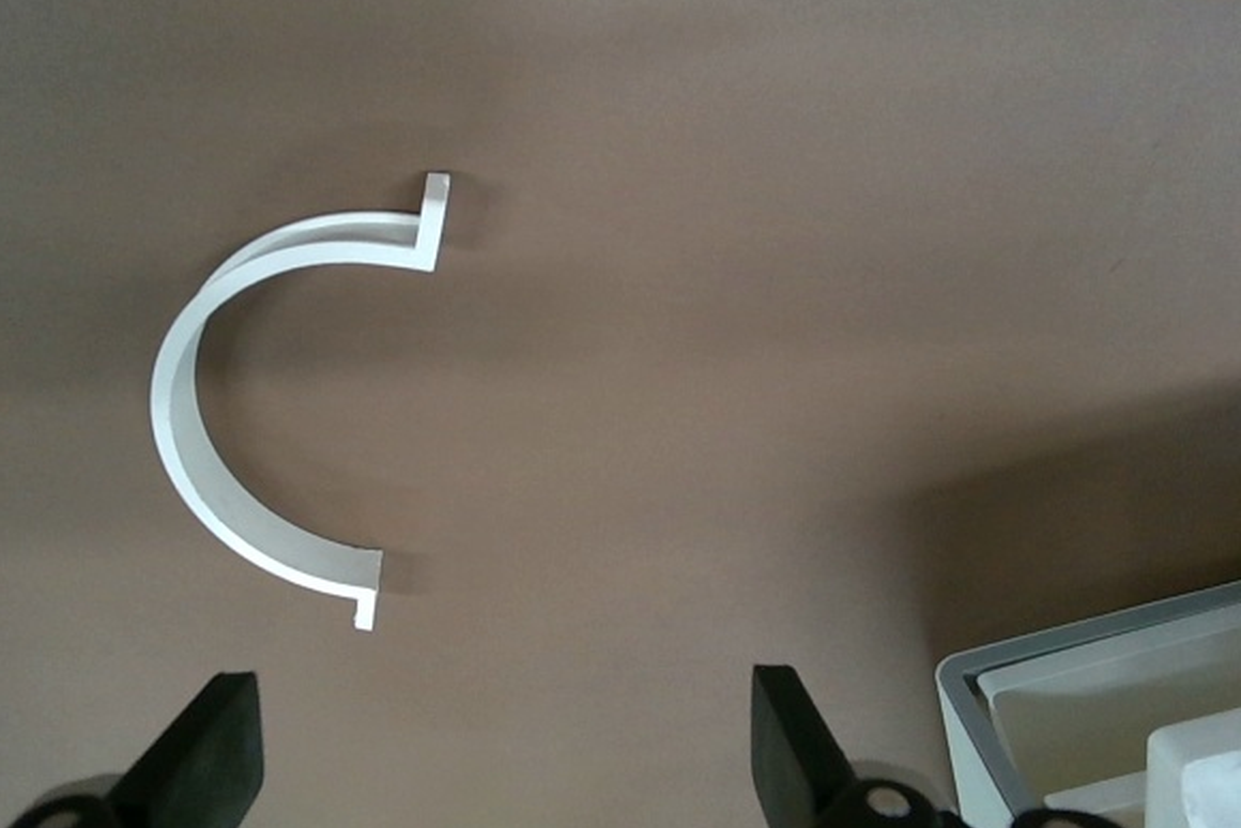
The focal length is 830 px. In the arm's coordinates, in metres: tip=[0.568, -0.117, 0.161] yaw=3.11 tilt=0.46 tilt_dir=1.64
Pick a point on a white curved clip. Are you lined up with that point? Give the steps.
White curved clip: pixel (349, 238)
Where the gripper would land: (509, 305)
Offset right in the image ≈ -0.051 m
Offset up in the image ≈ 0.034 m
Image right, in the arm's axes = (cos(yaw), sin(yaw)) = (cos(3.11), sin(3.11)) = (-1.000, 0.032)
Image up, in the arm's axes = (-sin(yaw), cos(yaw)) = (-0.032, -1.000)
Move = offset right × image right + offset up × image up = -0.051 × (-1.000, 0.032) + 0.034 × (-0.032, -1.000) = (0.050, -0.036) m
Target = tip + move = (0.568, -0.117) + (0.050, -0.036) = (0.618, -0.153) m
Length of the move = √(0.050² + (-0.036)²) = 0.062 m
Lined up (within 0.02 m)? 0.062 ≥ 0.02, so no
